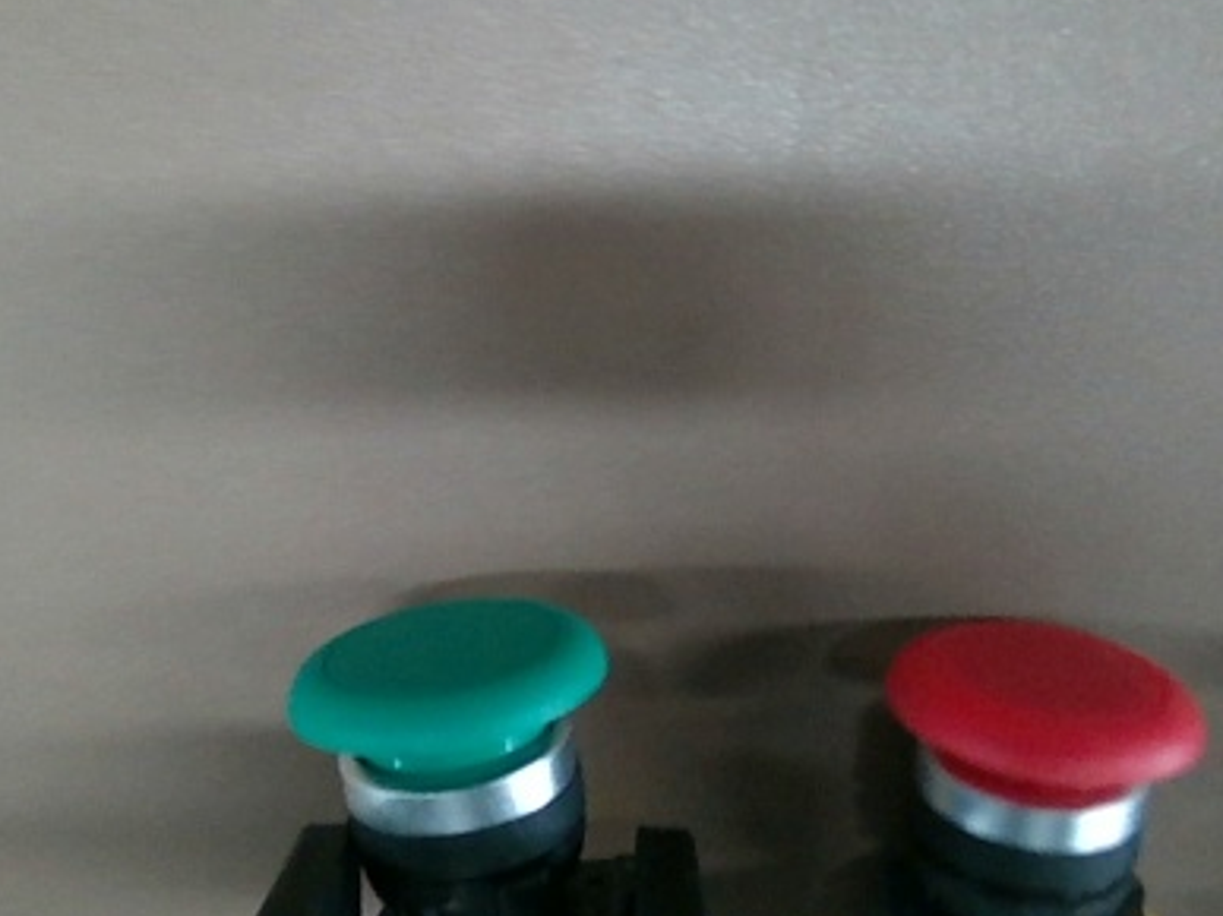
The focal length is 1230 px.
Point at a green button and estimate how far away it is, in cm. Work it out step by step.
Location: (444, 690)
Edges: (292, 693), (592, 693)
Size in the image = 592 - 292 = 300 px
Physical size ≈ 3.6 cm
Depth = focal length * physical size / size in the image = 1230 * 3.6 / 300 = 14.8 cm
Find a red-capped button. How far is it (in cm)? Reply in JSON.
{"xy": [1041, 715], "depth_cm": 15.3}
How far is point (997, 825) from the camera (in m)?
0.15
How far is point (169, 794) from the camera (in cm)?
19.3
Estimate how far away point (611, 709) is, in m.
0.18
